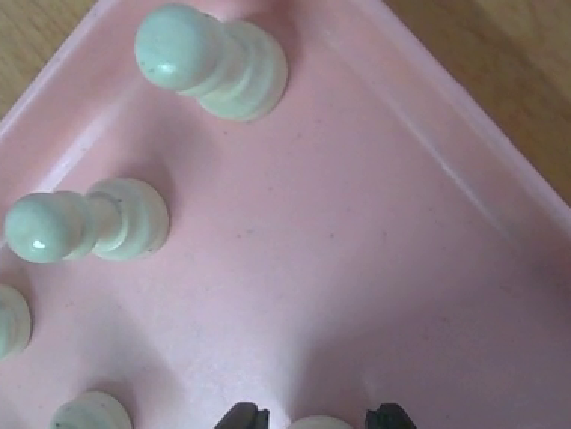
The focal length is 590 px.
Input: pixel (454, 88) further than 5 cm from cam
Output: Yes.
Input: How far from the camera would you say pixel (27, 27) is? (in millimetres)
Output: 124 mm or so.
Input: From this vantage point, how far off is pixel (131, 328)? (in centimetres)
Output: Roughly 11.6 cm from the viewpoint.
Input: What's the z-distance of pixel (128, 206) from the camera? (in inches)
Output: It's roughly 4.1 in from the lens.
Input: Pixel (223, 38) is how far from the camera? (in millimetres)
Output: The depth is 83 mm.
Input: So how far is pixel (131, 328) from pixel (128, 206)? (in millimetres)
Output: I get 27 mm.
